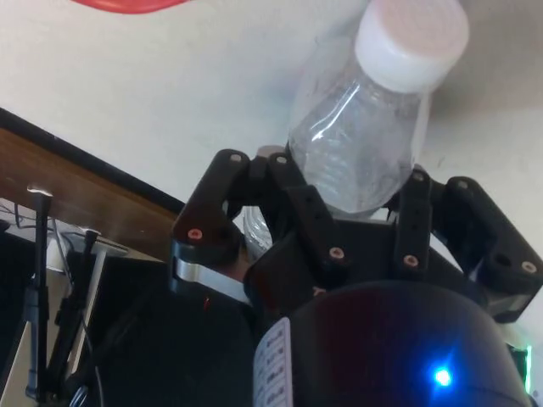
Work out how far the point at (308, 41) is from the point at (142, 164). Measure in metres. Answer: 0.263 metres
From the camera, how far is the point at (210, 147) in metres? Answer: 0.382 metres
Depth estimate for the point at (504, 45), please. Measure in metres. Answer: 0.206 metres
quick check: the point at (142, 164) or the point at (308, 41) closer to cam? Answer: The point at (308, 41)
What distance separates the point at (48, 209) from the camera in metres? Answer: 0.990 metres
